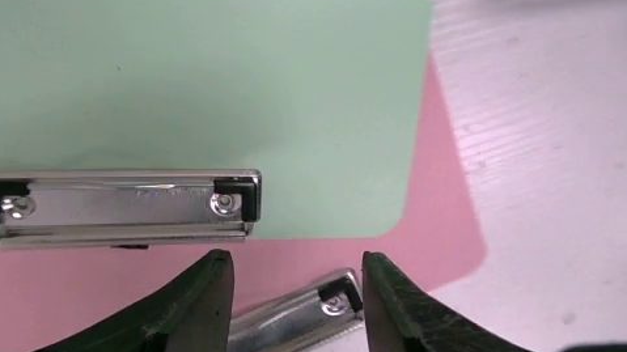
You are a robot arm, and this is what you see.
Which half of the photo, left or right, would you crop off to keep the metal clip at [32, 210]?

right

The metal clip sits toward which compass direction, east or west, if this photo was taken with the camera level and looking north?

west

